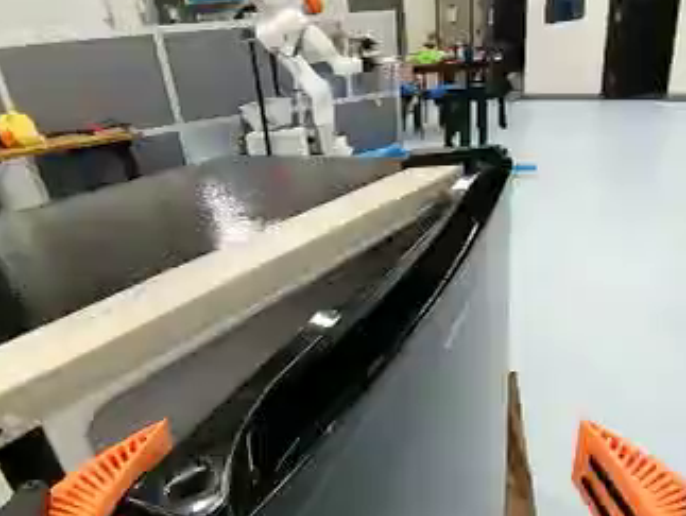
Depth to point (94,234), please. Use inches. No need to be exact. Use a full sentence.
The distance between the lens and point (94,234) is 16 inches.
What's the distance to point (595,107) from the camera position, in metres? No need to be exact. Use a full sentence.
The range from the camera to point (595,107) is 6.75 metres.
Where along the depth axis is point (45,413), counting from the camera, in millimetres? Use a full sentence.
Point (45,413) is at a depth of 210 millimetres.
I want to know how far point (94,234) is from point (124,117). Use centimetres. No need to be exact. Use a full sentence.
Point (124,117) lies at a distance from point (94,234) of about 299 centimetres.
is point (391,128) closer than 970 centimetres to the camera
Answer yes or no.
Yes
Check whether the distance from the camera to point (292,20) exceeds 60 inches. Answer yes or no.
Yes
